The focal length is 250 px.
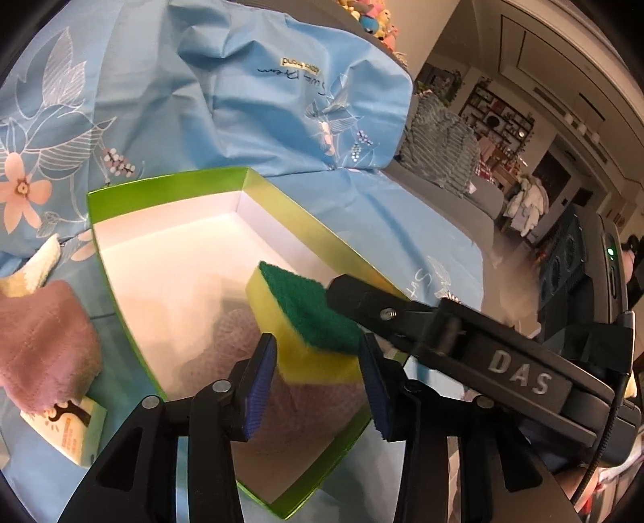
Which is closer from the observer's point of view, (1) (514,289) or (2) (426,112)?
(2) (426,112)

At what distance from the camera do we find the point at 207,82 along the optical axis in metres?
0.27

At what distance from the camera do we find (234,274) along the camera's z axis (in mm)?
256

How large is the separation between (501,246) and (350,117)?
3384mm

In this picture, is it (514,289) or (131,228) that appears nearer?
(131,228)

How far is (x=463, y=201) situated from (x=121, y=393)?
128.4 cm

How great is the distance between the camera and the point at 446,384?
0.26 m

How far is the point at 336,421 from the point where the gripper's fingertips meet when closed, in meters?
0.06

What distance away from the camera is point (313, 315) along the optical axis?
0.486 ft

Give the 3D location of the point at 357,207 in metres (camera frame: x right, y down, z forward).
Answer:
(0.071, -0.128, 0.449)

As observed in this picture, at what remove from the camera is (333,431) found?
0.455ft

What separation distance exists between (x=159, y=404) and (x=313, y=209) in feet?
1.18

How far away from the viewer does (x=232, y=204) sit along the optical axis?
31.6 cm

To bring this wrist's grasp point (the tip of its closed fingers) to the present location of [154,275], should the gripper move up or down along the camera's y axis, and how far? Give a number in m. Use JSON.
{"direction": "up", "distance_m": 0.035}

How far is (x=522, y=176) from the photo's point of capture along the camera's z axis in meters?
2.35

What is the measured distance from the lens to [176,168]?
309mm

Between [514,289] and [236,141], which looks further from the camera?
[514,289]

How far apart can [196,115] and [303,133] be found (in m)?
0.21

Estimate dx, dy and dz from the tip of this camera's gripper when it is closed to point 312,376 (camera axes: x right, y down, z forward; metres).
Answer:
(-0.004, 0.022, 0.001)

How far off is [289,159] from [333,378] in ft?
1.42

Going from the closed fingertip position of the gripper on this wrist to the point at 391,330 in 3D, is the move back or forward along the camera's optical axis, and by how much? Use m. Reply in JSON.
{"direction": "back", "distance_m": 0.036}

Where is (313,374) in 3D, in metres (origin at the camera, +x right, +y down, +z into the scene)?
(-0.004, 0.055, 0.130)

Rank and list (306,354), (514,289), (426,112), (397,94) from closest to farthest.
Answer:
(306,354) < (397,94) < (426,112) < (514,289)

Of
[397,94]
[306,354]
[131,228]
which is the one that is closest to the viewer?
[306,354]

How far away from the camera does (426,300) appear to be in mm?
327

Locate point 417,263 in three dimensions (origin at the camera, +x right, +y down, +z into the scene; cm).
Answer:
(15.8, -1.9, 38.0)

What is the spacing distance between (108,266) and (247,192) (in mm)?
198
